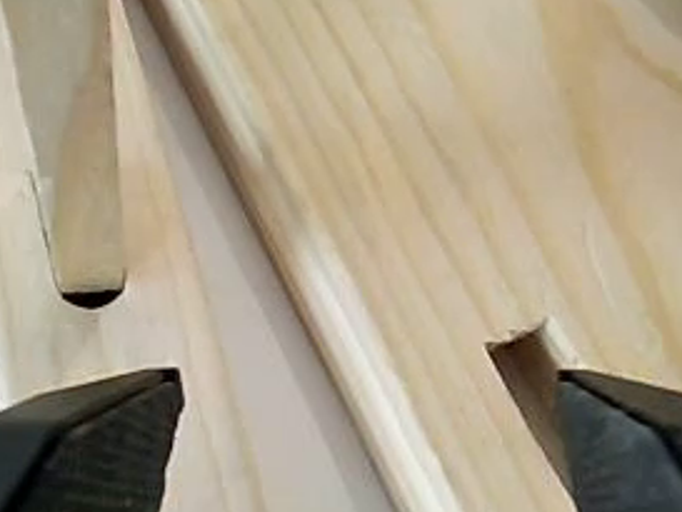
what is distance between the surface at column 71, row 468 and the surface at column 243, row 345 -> 0.085 meters
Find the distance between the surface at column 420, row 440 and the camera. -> 0.124 meters
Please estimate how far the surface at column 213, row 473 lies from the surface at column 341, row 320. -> 0.035 meters
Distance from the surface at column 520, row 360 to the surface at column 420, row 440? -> 0.028 meters
